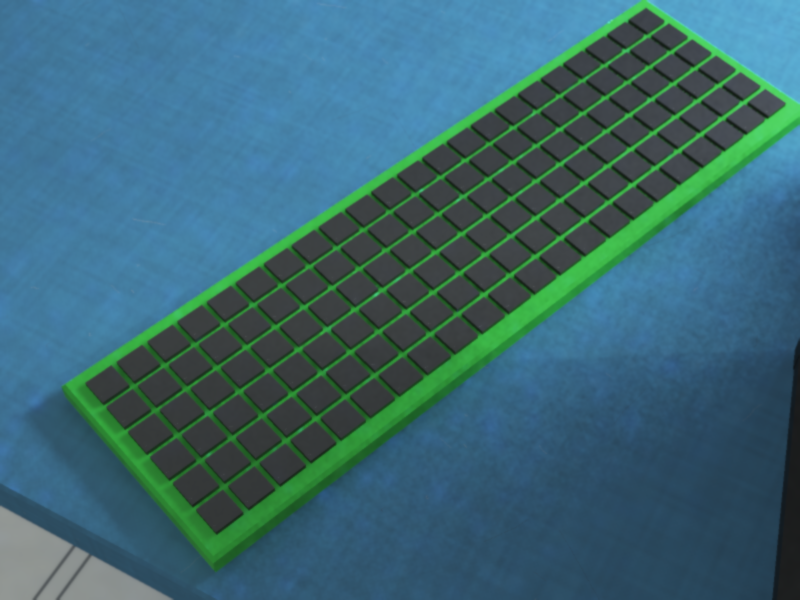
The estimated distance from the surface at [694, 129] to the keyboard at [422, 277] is 19.1 centimeters.
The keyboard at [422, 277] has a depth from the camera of 70.8 centimeters.
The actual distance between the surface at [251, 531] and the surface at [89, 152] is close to 27.8 centimeters.
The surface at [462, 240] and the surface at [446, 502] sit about 15.1 centimeters from each other.
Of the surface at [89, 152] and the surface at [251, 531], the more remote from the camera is the surface at [89, 152].
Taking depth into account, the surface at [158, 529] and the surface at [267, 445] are 6.6 centimeters apart.
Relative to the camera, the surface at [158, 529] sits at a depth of 64.2 centimeters.
